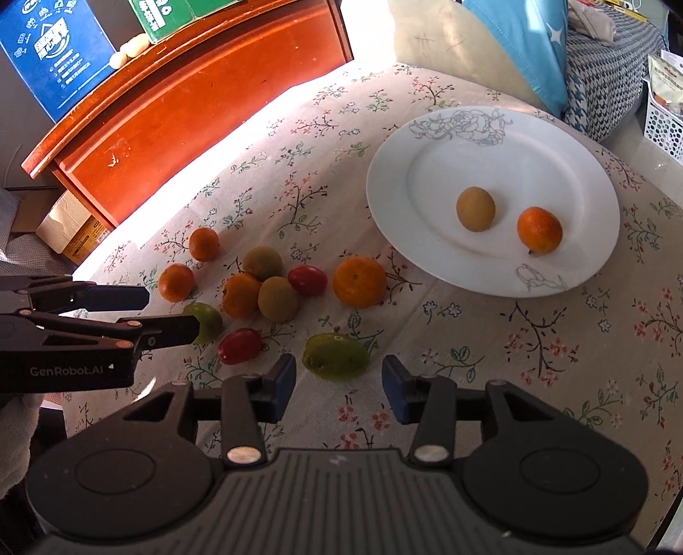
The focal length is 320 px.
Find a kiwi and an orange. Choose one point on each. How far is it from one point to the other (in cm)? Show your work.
Kiwi: at (278, 299), depth ≈ 20.2 cm
Orange: at (359, 280), depth ≈ 18.9 cm
Offset in the image plane ≈ 5.2 cm
Depth offset = 20.2 − 18.9 = 1.3 cm
Straight-line distance = √(offset in the image plane² + depth offset²) = √(5.2² + 1.3²) = 5.4 cm
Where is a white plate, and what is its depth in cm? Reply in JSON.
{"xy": [523, 159], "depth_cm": 22.2}
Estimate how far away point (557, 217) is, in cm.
18.8
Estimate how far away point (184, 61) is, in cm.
28.5
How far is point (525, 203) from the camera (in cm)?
20.3
